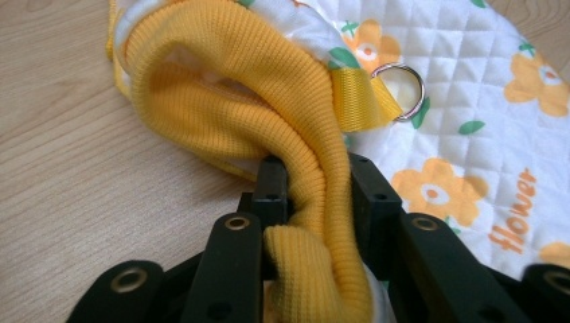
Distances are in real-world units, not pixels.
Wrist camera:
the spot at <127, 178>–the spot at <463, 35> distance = 14.3 cm.
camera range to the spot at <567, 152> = 10.5 cm.
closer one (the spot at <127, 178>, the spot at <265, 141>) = The spot at <265, 141>.
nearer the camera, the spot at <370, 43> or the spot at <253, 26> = The spot at <253, 26>.
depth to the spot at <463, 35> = 11.6 cm.
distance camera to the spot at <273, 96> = 8.0 cm.
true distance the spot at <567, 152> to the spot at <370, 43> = 8.4 cm.
